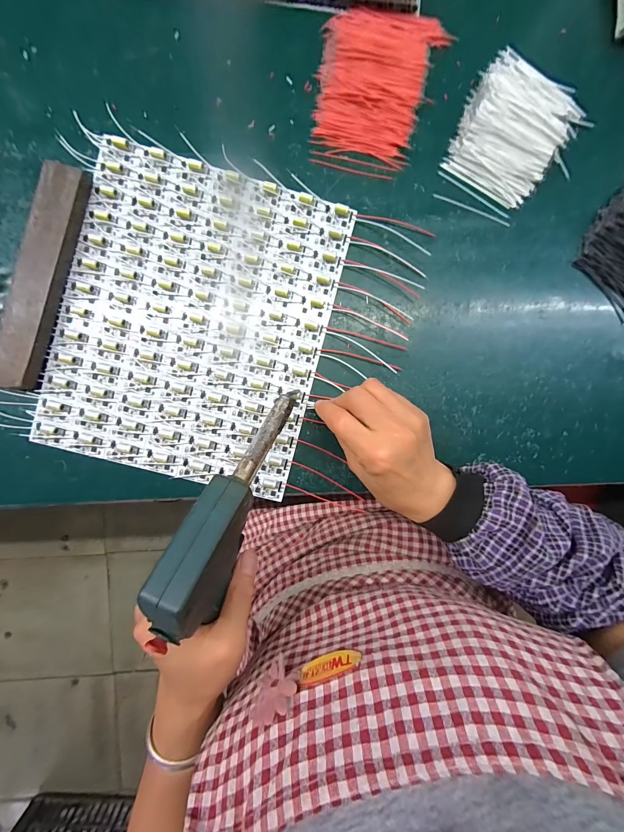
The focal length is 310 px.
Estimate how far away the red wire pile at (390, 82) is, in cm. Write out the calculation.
Edges: (391, 11), (364, 174)
Actual span: about 15.4 cm
Span in pixels = sqrt((391 - 364)^2 + (174 - 11)^2) = 165 px
Distance = focal length * actual span / span in pixels = 310 * 15.4 / 165 = 28.9 cm
